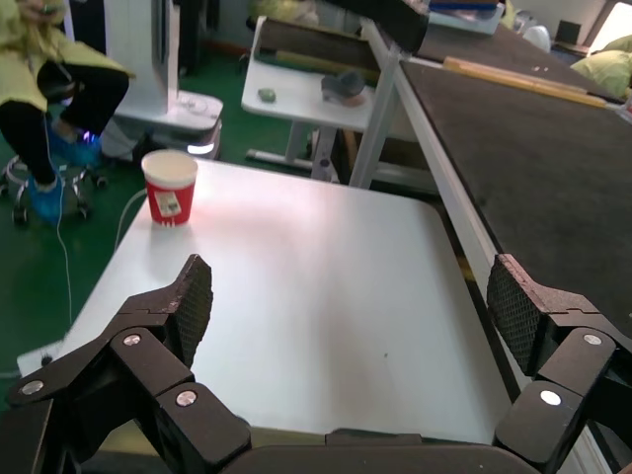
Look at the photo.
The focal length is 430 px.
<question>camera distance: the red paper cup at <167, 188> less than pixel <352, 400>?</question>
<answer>no</answer>
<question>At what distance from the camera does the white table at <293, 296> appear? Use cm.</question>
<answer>about 65.2 cm</answer>
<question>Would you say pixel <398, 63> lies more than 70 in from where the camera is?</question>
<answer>no</answer>
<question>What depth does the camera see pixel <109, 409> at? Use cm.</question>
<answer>about 9.6 cm</answer>
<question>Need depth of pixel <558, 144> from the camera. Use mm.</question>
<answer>about 755 mm</answer>
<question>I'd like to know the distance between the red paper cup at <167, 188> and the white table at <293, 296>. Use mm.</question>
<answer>about 252 mm</answer>
